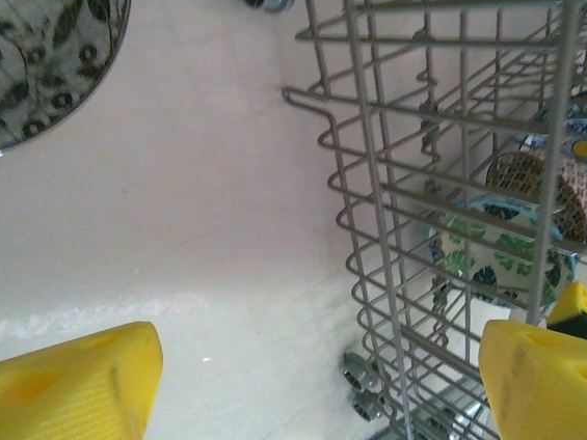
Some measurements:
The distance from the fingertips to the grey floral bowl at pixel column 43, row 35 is 14.2 cm.
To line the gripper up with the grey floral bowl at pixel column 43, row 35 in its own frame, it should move 9.9 cm left and 5.9 cm up.
